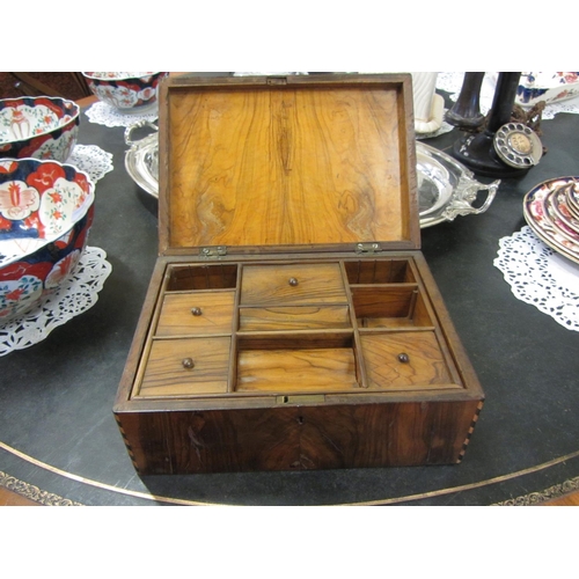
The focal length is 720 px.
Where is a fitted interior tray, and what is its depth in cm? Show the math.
Pixel: (293, 330)
Opposite edges: (147, 335), (439, 328)
Span in pixels = √((439 − 147)² + (335 − 328)²) = 292 px
Actual span ≈ 26.6 cm
Distance = focal length × actual span ÷ span in pixels = 720 × 26.6 ÷ 292 = 65.6 cm
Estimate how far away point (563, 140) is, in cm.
103.1
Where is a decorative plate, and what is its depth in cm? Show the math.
Pixel: (431, 173)
Opposite edges: (125, 155), (493, 193)
Span in pixels = √((493 − 125)² + (193 − 155)²) = 370 px
Actual span ≈ 45.7 cm
Distance = focal length × actual span ÷ span in pixels = 720 × 45.7 ÷ 370 = 88.9 cm
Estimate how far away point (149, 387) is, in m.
0.605
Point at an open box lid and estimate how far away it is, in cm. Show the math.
Pixel: (286, 165)
Opposite edges: (159, 167), (413, 162)
Span in pixels = √((413 − 159)² + (167 − 162)²) = 254 px
Actual span ≈ 26.2 cm
Distance = focal length × actual span ÷ span in pixels = 720 × 26.2 ÷ 254 = 74.3 cm
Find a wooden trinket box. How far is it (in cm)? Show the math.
Pixel: (291, 286)
Opposite edges: (280, 78), (301, 467)
Span in pixels = √((301 − 280)² + (467 − 78)²) = 390 px
Actual span ≈ 37.4 cm
Distance = focal length × actual span ÷ span in pixels = 720 × 37.4 ÷ 390 = 69.0 cm
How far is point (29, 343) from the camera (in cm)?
72.4
